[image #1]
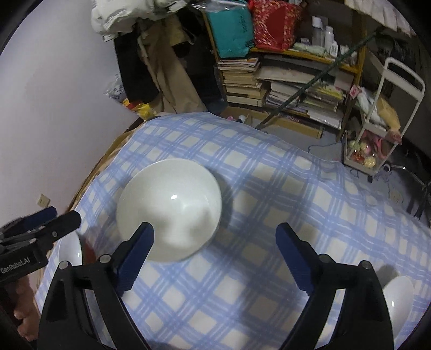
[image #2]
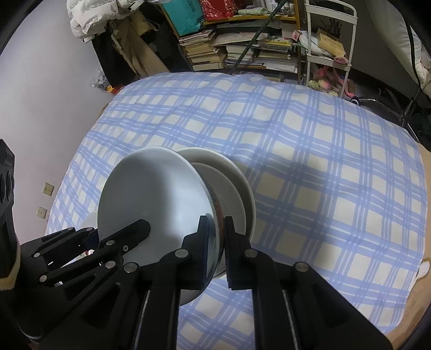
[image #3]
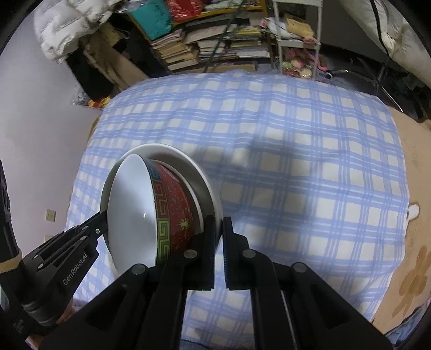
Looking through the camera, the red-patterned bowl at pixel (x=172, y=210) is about 102mm away.
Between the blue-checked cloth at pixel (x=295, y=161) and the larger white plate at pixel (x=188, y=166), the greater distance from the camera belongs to the blue-checked cloth.
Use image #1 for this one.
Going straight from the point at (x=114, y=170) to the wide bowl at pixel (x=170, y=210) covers 199mm.
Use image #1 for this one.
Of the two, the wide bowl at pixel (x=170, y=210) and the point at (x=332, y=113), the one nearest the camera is the wide bowl at pixel (x=170, y=210).
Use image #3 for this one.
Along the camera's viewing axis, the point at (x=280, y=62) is 615mm out.
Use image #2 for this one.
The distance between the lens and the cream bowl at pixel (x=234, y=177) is 147mm.
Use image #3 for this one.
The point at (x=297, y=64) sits 642mm from the camera.
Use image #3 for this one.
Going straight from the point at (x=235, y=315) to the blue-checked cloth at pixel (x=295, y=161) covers 269mm.
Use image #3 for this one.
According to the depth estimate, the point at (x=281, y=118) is 264mm from the camera.
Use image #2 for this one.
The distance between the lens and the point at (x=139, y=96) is 373mm.
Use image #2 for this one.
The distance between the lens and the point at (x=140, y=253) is 135mm.
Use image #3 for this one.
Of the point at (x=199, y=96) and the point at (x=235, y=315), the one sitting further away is the point at (x=199, y=96).
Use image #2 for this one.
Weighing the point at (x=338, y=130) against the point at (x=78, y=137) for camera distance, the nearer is the point at (x=338, y=130).
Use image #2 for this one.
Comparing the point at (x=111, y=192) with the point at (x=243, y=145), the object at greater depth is the point at (x=243, y=145).
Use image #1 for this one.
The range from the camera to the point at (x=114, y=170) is 326mm.
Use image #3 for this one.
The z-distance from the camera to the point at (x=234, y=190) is 255mm.
